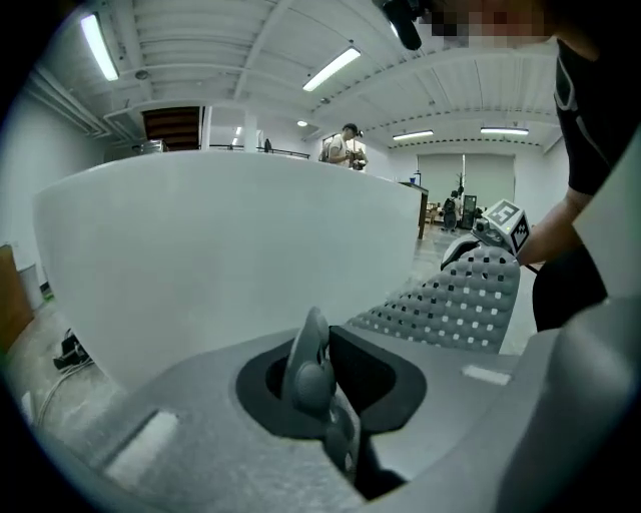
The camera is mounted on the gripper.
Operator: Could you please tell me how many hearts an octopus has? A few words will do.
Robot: It has three hearts.
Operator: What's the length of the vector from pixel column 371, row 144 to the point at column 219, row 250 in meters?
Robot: 5.89
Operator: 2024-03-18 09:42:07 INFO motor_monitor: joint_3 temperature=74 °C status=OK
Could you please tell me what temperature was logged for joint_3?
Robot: The logged temperature for joint_3 was 74 °C.
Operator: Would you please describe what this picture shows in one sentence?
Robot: A wide-angle view from a grey gripper shows a large, smooth white curved surface in a bright white room, with a grey perforated item and a person in dark clothing on the right and other people in the background.
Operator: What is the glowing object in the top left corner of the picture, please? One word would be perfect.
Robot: Light
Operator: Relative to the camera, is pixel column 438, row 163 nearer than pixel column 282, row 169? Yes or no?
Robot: No.
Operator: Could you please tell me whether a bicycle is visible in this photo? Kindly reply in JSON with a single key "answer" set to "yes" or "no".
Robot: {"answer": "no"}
